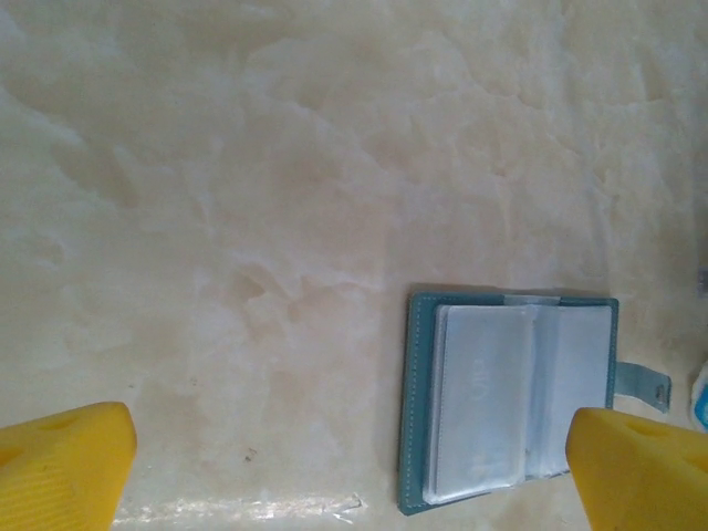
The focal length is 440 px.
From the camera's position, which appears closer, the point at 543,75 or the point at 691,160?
the point at 543,75

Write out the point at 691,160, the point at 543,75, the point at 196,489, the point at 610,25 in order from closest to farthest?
1. the point at 196,489
2. the point at 543,75
3. the point at 610,25
4. the point at 691,160

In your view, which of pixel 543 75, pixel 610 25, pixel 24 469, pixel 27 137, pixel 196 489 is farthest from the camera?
pixel 610 25

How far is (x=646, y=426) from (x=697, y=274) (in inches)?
12.74

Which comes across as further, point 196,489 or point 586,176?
point 586,176

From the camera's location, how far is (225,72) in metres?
0.16

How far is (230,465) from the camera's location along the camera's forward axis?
0.17 meters

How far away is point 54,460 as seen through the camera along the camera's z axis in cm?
7.0

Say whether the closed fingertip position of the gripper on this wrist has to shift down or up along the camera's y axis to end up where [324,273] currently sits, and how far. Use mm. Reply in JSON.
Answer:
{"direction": "up", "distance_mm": 32}

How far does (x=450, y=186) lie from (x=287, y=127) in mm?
86

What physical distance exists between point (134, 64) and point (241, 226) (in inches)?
2.61

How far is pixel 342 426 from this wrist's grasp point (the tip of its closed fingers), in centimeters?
10.3

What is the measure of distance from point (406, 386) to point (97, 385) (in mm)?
126

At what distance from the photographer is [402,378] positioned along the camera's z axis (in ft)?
0.67

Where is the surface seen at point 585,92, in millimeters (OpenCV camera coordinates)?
(144, -107, 260)

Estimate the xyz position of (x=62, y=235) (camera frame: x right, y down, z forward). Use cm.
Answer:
(-9.3, -1.1, 14.1)

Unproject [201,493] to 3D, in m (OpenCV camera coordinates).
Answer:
(-0.055, 0.085, 0.163)

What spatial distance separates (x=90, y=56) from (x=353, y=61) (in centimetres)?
10.1

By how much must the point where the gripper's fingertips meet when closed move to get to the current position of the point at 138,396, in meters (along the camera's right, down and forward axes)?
(-0.074, 0.011, 0.059)

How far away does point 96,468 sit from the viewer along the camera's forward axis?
0.08 metres

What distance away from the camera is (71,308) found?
14.3cm

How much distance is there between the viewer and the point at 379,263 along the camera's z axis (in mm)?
197

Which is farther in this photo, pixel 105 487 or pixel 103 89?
pixel 103 89

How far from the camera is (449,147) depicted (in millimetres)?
214

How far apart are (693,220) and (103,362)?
1.273 ft

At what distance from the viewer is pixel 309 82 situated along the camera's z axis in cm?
17.9

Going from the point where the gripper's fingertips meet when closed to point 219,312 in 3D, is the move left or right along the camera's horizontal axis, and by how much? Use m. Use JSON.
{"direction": "left", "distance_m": 0.049}
